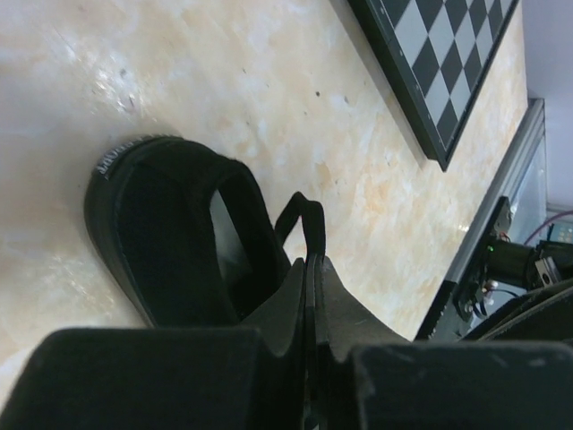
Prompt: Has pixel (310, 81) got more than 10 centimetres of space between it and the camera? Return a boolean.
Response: true

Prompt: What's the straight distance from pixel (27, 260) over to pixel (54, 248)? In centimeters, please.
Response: 1

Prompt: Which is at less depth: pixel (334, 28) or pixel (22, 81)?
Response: pixel (22, 81)

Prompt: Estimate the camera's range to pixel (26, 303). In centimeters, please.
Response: 16

